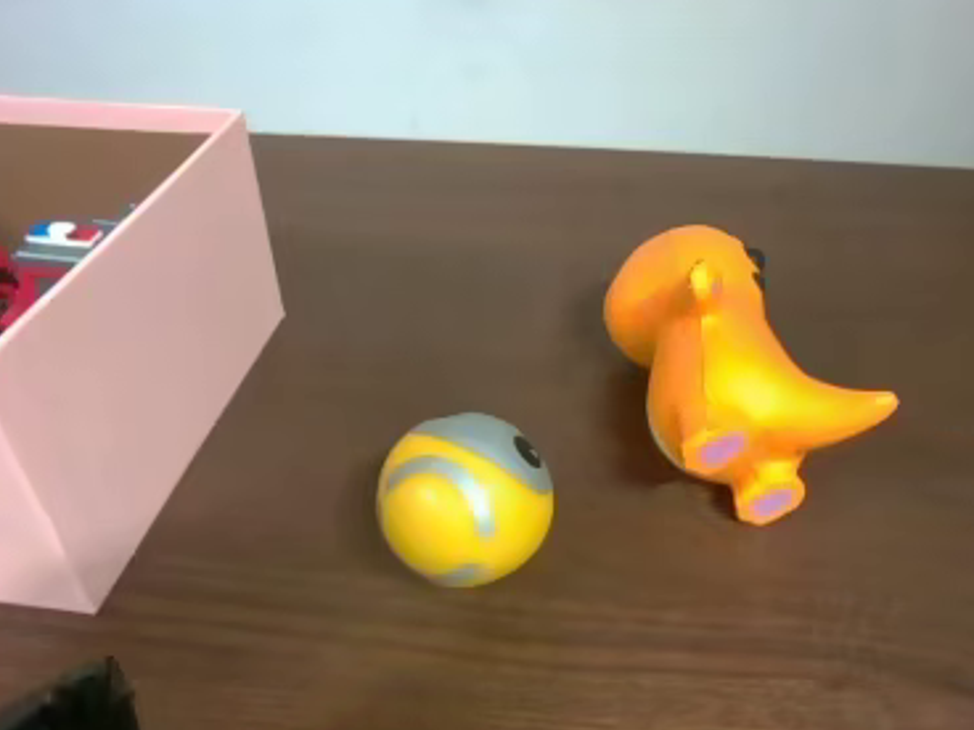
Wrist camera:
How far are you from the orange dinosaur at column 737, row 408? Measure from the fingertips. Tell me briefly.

The distance separating the orange dinosaur at column 737, row 408 from the fingertips is 208 millimetres.

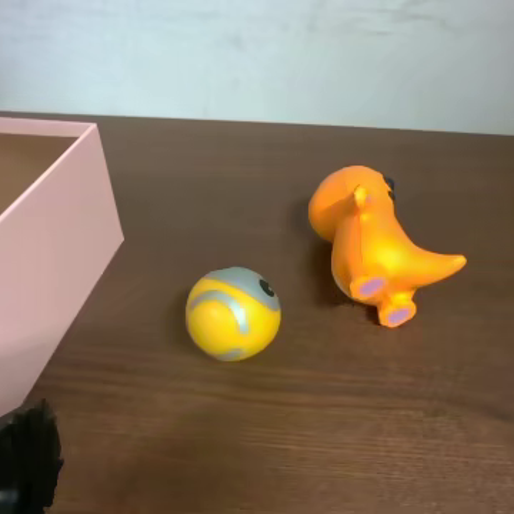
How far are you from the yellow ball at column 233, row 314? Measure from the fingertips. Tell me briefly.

The distance separating the yellow ball at column 233, row 314 from the fingertips is 185 millimetres.

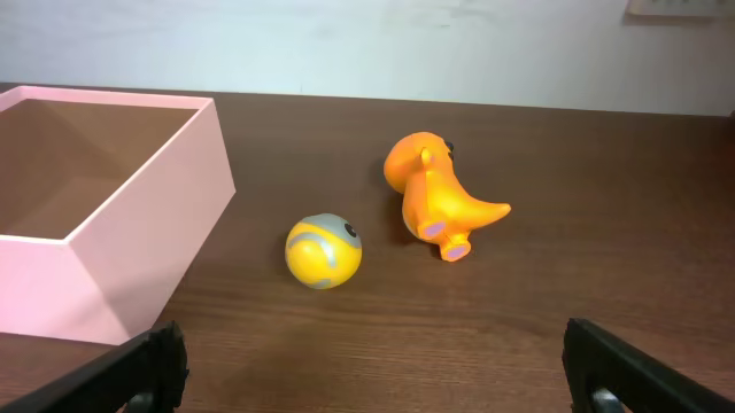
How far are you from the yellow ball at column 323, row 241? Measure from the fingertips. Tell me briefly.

The distance separating the yellow ball at column 323, row 241 from the fingertips is 186 millimetres.

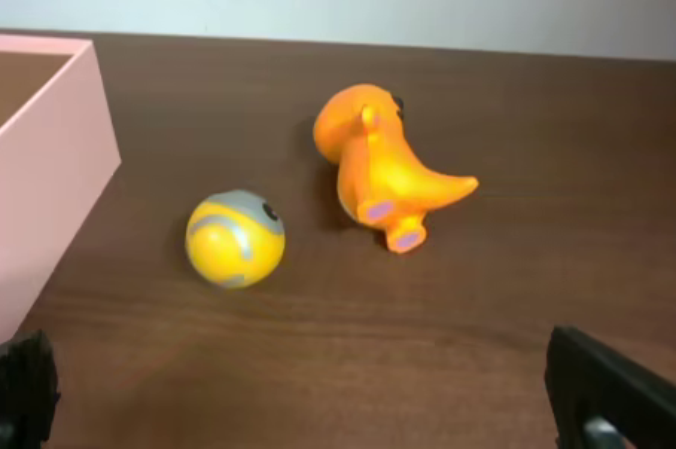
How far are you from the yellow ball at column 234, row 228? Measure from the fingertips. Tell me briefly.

The distance separating the yellow ball at column 234, row 228 from the fingertips is 186 millimetres.

